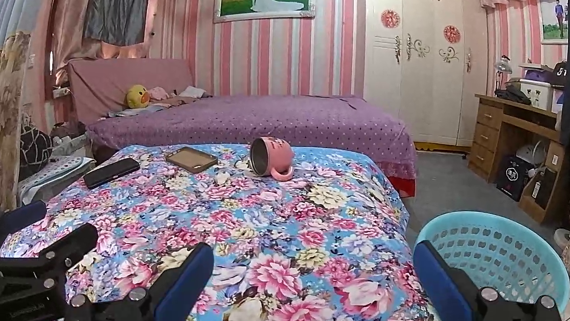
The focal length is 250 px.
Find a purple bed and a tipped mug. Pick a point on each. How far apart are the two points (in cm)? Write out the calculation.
Purple bed: at (264, 120), depth: about 117.4 cm
Tipped mug: at (271, 156), depth: about 45.3 cm
Gap in the image plane: about 27.1 cm
Depth gap = 117.4 - 45.3 = 72.1 cm
Distance = sqrt(gap in the image plane^2 + depth gap^2) = sqrt(27.1^2 + 72.1^2) = 77.0 cm
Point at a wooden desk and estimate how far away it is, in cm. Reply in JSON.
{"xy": [510, 132], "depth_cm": 154.8}
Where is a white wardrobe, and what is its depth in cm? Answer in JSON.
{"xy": [423, 69], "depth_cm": 226.7}
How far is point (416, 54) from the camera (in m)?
2.215
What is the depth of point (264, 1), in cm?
253.3
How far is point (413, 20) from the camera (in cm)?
208.2
